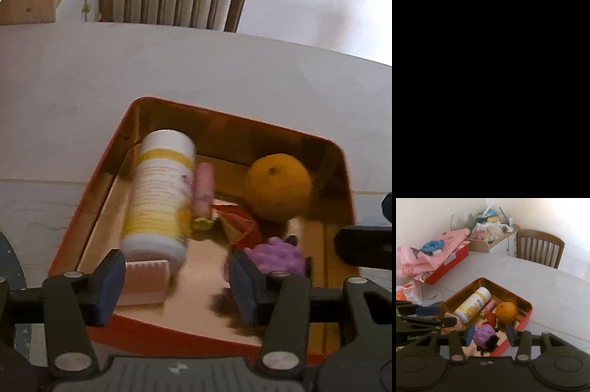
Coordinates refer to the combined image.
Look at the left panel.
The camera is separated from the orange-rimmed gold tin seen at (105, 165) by 242mm.
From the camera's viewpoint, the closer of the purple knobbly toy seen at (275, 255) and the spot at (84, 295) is the spot at (84, 295).
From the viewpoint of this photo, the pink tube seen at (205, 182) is 283mm away.
